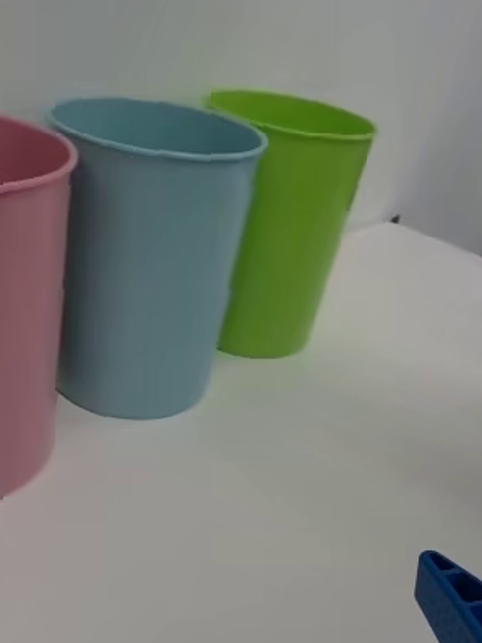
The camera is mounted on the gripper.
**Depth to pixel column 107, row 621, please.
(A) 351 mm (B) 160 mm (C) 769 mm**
(A) 351 mm

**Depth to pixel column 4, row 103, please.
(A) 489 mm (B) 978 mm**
(A) 489 mm

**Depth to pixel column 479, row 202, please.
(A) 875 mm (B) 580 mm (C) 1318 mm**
(C) 1318 mm

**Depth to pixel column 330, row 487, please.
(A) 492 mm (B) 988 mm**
(A) 492 mm

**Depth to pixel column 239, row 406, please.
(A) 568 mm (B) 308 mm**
(A) 568 mm

